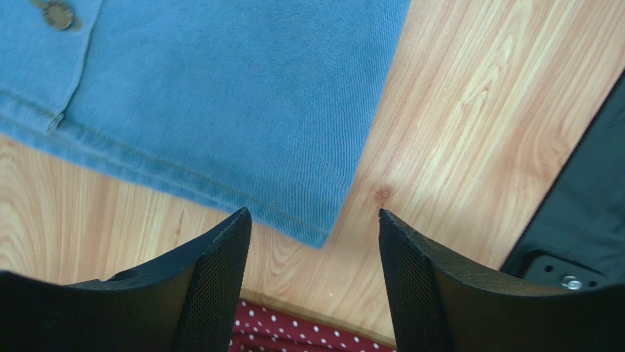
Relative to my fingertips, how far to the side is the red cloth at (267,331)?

left by 0.04 m

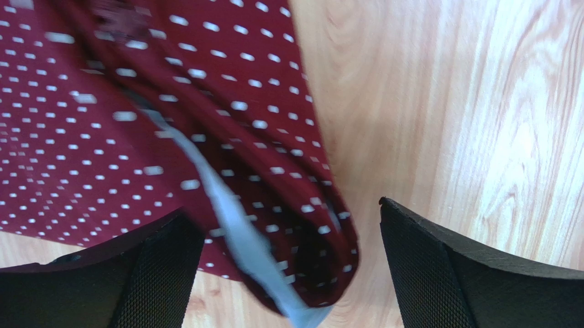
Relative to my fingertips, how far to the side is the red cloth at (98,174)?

left by 0.14 m

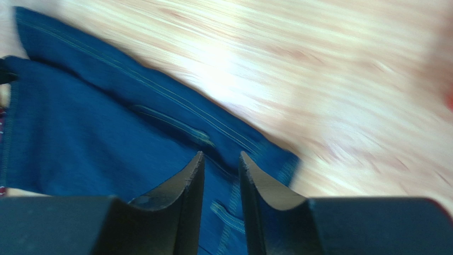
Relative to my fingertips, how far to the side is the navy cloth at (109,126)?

left by 0.15 m

